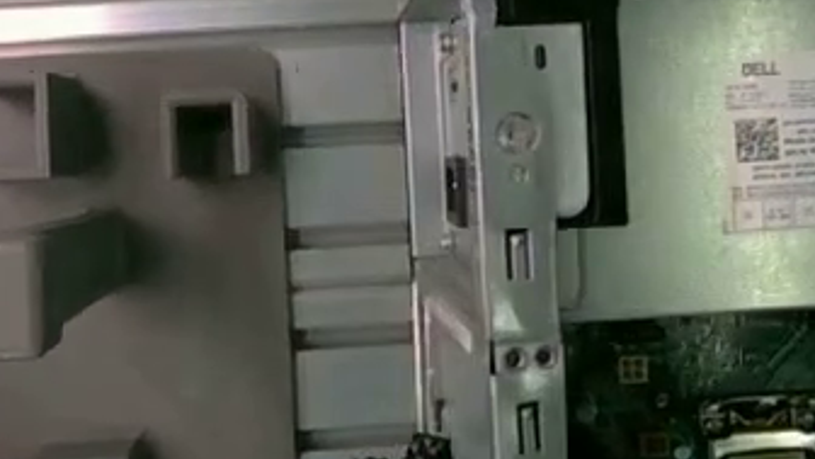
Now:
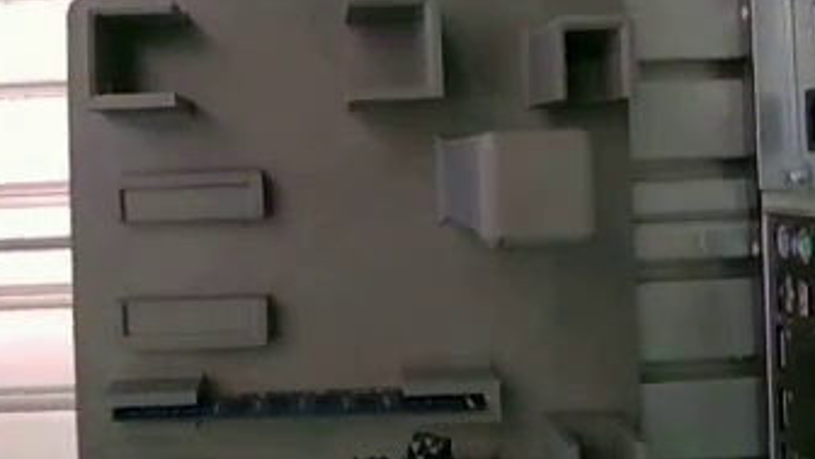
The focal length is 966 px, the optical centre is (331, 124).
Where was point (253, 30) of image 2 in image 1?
out of view
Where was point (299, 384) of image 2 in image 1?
out of view
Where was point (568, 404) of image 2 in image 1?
out of view
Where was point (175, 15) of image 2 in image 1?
out of view
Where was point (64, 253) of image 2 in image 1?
out of view
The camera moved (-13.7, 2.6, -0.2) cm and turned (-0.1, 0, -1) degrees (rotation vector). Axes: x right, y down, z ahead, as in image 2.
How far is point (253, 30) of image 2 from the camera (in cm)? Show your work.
Match in image 1: out of view, so can't triangulate
Depth ~ 37.4 cm
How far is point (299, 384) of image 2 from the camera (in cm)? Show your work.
Match in image 1: out of view, so can't triangulate
Depth ~ 36.9 cm
